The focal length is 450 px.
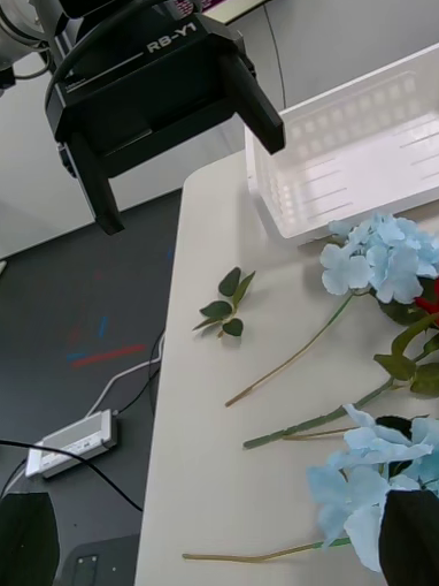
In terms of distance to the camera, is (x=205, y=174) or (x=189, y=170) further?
(x=189, y=170)

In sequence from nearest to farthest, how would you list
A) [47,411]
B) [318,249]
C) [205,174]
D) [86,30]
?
[86,30]
[318,249]
[205,174]
[47,411]

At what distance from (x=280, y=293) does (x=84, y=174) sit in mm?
436

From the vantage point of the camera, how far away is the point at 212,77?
266mm

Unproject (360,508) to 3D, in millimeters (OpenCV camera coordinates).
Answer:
(94, 143, 305)

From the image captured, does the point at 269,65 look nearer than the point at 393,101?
No

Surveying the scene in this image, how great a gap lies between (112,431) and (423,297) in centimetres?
131.3

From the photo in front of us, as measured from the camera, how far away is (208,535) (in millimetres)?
450

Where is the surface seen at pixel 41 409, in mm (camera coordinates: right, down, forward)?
(-734, 480, 1854)

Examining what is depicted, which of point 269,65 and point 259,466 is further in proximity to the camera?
point 269,65

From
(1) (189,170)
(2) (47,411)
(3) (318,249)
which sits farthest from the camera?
(1) (189,170)

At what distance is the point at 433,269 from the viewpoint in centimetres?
48.5

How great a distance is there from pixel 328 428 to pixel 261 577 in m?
0.152

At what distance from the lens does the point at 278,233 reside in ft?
2.146

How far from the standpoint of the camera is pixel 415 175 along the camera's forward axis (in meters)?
0.696

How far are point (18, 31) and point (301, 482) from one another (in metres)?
0.529

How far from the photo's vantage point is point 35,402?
6.235 ft

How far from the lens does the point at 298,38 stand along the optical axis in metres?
2.078

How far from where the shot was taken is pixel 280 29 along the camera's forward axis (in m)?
2.048

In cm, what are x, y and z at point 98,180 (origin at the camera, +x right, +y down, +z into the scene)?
(-6.8, -6.3, 25.0)

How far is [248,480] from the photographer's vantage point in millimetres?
473

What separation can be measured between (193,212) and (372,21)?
172.2cm

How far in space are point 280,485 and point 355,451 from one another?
139mm
